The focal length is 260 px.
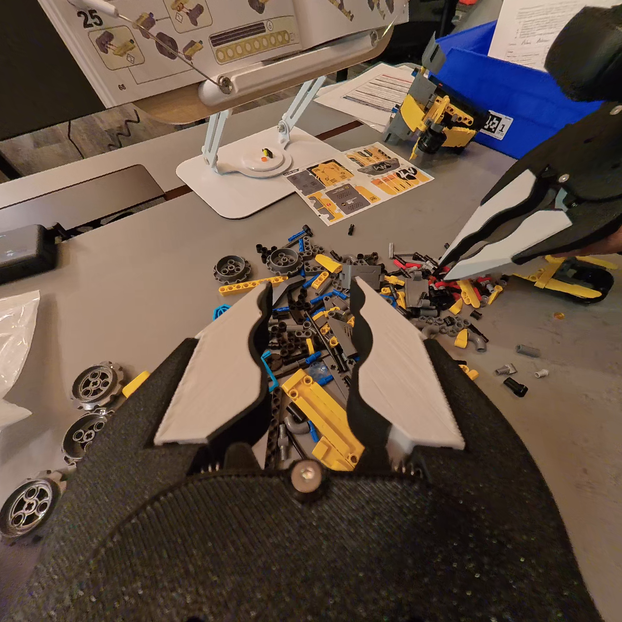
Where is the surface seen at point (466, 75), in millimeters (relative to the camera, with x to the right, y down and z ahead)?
(236, -358, 397)

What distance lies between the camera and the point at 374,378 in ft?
0.257

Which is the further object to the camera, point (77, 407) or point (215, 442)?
point (77, 407)

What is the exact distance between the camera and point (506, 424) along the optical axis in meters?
0.066

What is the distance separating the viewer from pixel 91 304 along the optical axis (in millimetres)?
264

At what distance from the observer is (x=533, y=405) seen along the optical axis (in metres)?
0.215

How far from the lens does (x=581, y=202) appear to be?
0.182 metres

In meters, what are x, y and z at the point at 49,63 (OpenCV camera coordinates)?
(-0.162, -0.154, 0.162)

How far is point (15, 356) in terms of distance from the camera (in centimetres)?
21.5

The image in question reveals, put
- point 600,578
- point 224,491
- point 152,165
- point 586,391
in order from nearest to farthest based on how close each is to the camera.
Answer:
1. point 224,491
2. point 600,578
3. point 586,391
4. point 152,165

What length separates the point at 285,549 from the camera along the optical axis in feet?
0.140

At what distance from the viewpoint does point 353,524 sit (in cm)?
4.5

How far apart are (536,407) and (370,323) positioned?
0.695ft

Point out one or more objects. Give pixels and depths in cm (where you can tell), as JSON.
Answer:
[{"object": "half-built yellow model", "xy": [434, 114]}, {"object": "white stand", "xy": [235, 188], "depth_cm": 36.5}, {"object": "long yellow beam", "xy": [319, 410], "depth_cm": 20.8}, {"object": "blue bin", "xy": [504, 84], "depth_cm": 37.0}, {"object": "grey table", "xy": [134, 286], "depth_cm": 27.8}, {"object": "sticker sheet", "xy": [356, 181], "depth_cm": 37.8}]

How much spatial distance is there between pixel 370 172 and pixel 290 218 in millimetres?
154

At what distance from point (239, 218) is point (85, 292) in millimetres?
186

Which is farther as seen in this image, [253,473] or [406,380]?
[406,380]

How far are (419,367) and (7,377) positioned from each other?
0.968 feet
